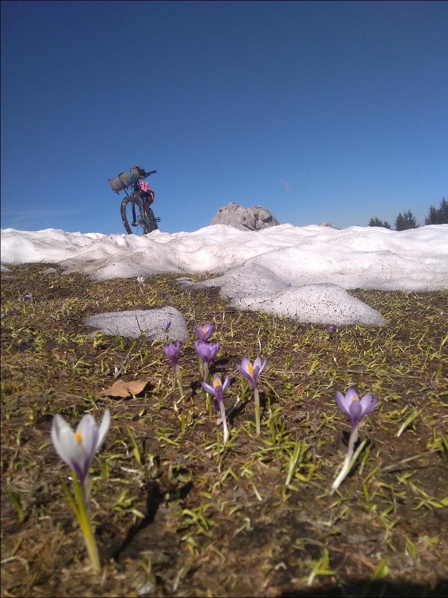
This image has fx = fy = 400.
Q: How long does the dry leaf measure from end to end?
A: 6.2 cm
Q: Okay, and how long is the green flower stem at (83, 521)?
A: 7.3 cm
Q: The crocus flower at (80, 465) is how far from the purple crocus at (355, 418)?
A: 23.7 cm
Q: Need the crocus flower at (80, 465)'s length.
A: 10.9 cm
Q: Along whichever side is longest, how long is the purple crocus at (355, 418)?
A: 9.6 cm
